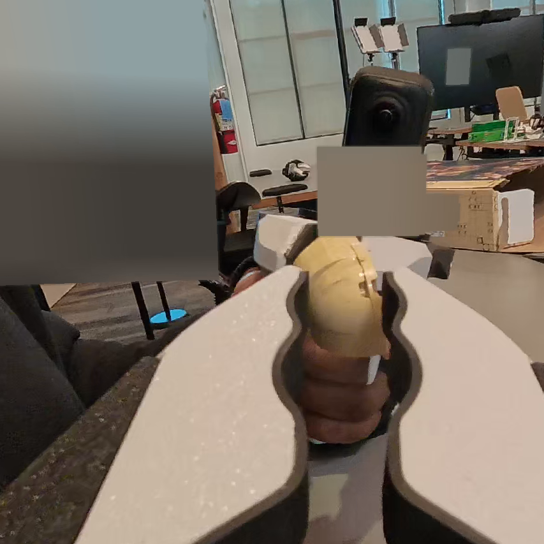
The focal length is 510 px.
### is the spot at x=300, y=227 behind the spot at x=422, y=87 depth-wise
Format: JSON
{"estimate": false}

### distance from camera to the spot at x=459, y=423 in cm? Format: JSON
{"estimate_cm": 7.6}

### So how far is the spot at x=422, y=87 from the spot at x=198, y=520 in cm? Format: JSON
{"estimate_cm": 24.8}

